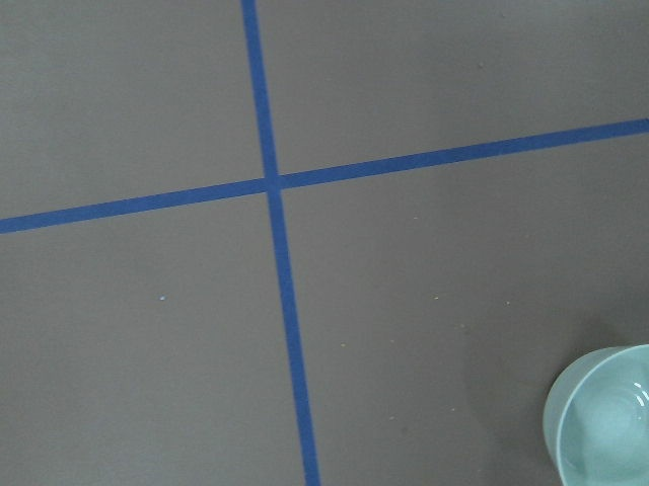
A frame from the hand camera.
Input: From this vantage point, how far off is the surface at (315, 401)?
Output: Estimated at 331 millimeters.
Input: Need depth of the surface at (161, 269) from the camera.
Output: Roughly 334 millimeters.
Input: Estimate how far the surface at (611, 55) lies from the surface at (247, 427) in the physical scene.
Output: Roughly 370 millimeters in a straight line.
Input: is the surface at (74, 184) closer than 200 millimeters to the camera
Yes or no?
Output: no
